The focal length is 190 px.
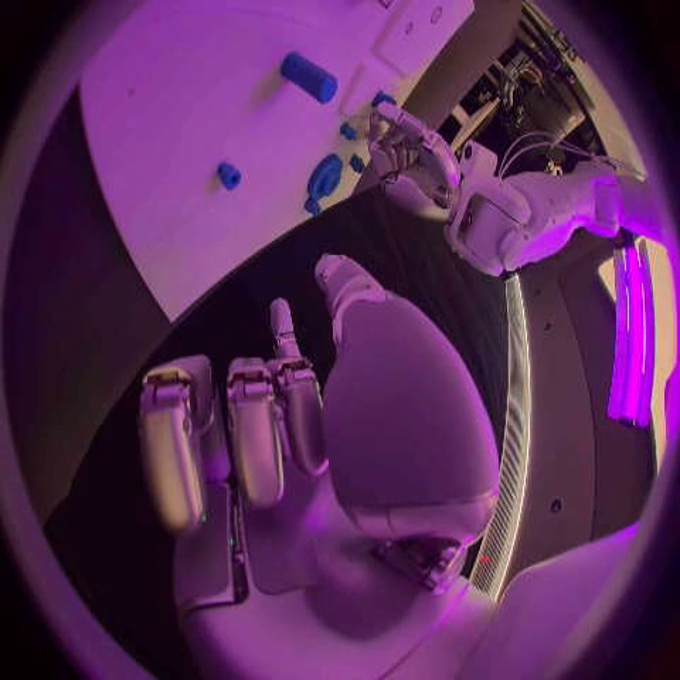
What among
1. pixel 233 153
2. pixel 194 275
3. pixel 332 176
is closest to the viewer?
pixel 233 153

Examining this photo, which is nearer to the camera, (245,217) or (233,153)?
(233,153)

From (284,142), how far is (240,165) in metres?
0.05

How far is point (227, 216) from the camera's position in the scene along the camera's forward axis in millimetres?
154

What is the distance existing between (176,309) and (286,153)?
0.18 metres

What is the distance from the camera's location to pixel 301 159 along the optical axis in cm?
17.9

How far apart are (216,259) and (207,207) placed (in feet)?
0.24

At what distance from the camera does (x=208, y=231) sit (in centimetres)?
14.6

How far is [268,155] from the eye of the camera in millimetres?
136

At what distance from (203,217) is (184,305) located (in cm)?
10.5

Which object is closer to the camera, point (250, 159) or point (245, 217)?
point (250, 159)

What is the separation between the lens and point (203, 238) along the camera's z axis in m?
0.15

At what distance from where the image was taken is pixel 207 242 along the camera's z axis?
156 millimetres

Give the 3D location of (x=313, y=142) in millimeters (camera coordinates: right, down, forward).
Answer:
(-23, -177, 170)

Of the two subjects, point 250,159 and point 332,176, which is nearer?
point 250,159

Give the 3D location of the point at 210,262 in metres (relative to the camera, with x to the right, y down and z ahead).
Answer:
(-0.140, -0.069, 0.183)

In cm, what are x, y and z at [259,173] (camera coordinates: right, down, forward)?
(-7.0, -12.6, 14.7)

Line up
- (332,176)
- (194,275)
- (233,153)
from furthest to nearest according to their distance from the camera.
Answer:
(332,176) > (194,275) > (233,153)

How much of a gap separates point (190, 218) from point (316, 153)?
0.525 feet

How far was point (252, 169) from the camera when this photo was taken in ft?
0.45

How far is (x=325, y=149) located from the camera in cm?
19.7

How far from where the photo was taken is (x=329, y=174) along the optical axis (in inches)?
9.07

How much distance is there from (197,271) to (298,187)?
152 mm
